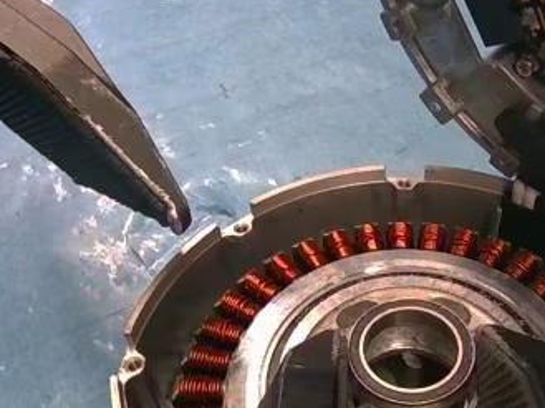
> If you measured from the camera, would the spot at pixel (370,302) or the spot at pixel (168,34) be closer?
Closer: the spot at pixel (370,302)
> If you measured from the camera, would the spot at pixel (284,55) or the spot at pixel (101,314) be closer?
Closer: the spot at pixel (101,314)
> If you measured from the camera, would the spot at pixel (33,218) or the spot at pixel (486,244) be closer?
Closer: the spot at pixel (486,244)
